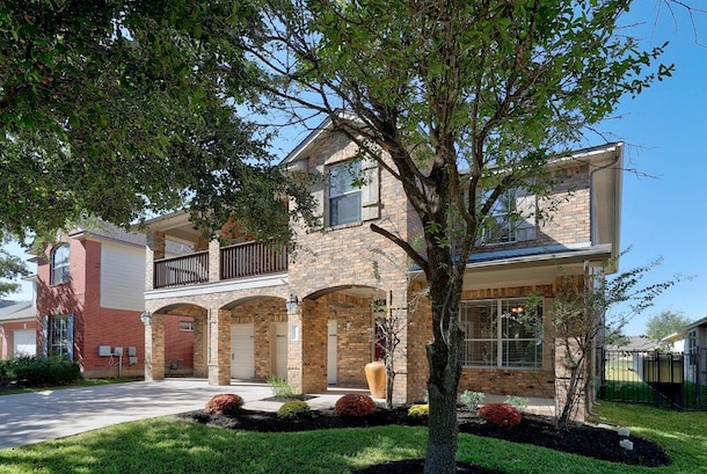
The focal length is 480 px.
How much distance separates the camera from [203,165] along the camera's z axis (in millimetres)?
7450

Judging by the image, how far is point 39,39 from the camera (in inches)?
136

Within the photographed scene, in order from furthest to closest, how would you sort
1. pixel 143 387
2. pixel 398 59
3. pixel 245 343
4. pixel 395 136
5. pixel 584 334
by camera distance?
pixel 245 343 > pixel 143 387 > pixel 584 334 > pixel 395 136 > pixel 398 59

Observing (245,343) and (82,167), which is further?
(245,343)

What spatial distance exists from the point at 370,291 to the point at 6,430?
28.5ft

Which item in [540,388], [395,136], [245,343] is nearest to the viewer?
[395,136]

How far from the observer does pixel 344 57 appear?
4.12 meters

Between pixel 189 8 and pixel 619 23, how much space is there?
391cm

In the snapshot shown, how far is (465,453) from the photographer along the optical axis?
6465 mm

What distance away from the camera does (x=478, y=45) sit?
157 inches

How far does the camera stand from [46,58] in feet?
11.3

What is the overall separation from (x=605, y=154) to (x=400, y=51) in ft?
24.9

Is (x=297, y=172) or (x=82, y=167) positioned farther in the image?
(x=297, y=172)

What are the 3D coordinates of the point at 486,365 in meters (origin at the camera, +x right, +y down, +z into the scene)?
(3.63, 3.52, 13.09)

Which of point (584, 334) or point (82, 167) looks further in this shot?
point (584, 334)

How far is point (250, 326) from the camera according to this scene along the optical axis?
18.5 metres

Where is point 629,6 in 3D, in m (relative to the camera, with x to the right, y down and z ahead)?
(2.46, -2.05, 4.24)

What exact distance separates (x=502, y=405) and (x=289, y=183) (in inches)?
221

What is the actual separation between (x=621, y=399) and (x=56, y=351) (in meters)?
21.8

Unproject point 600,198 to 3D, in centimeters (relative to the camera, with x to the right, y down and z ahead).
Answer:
(684, -106, 1318)

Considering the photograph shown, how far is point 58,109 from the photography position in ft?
14.0

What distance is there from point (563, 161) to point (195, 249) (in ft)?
50.3

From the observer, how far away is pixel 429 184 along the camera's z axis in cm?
561
